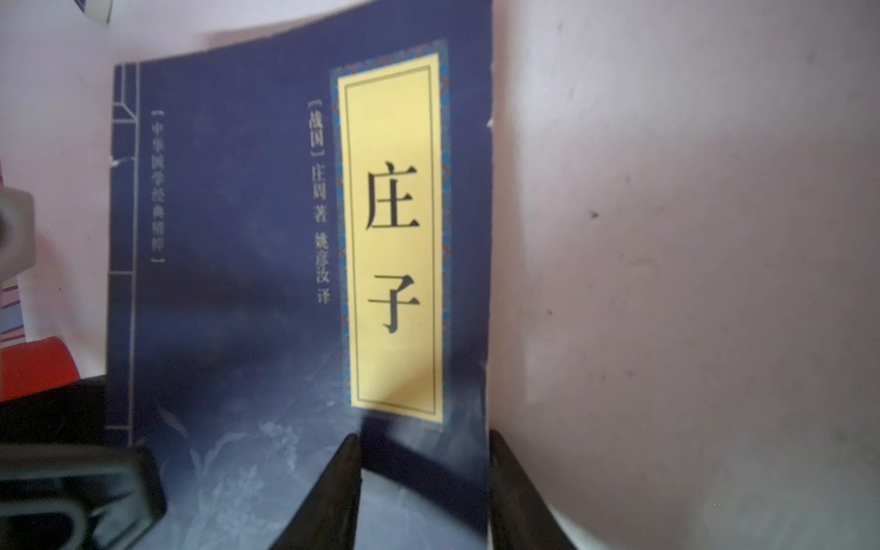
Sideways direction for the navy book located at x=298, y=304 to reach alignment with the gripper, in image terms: right.
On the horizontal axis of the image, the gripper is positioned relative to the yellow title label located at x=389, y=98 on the right.
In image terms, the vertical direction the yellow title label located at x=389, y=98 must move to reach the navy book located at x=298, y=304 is down.
